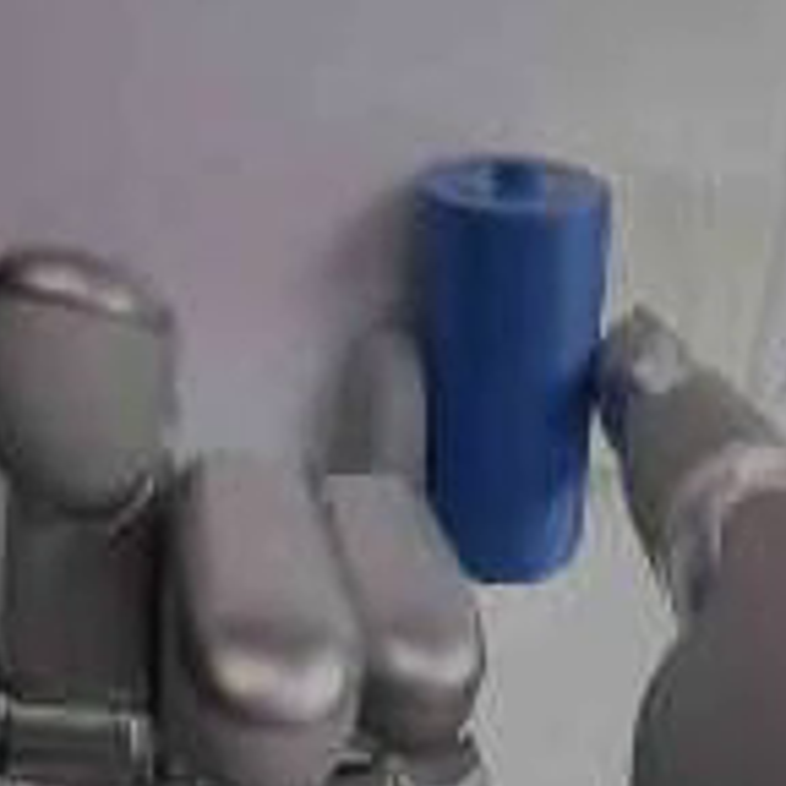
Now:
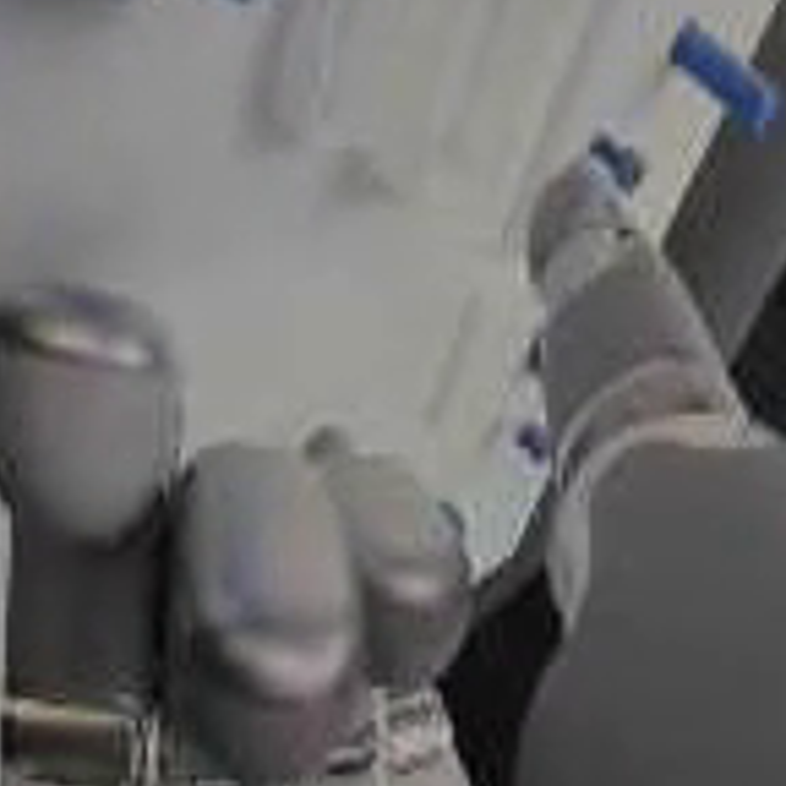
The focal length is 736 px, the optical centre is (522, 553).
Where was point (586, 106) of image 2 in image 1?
[781, 325]
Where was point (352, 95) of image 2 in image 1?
hidden
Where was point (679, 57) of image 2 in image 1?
out of view
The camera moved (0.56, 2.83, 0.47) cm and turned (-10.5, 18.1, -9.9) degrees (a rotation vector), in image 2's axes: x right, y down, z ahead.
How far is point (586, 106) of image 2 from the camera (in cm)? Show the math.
In image 1: (781, 325)
Lens distortion: too large to triangulate
Depth by eye ~ 23.9 cm
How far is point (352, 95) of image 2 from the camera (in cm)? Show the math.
In image 1: hidden, so can't triangulate
Depth by eye ~ 16.3 cm
